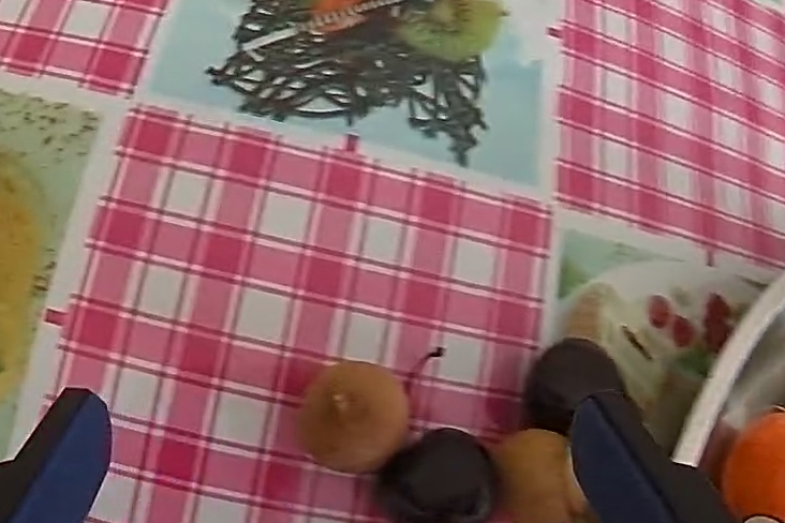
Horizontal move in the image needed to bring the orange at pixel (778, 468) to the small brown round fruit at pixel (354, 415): left.
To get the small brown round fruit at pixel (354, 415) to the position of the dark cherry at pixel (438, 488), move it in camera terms 1.9 centimeters right, 1.8 centimeters down and 0.1 centimeters back.
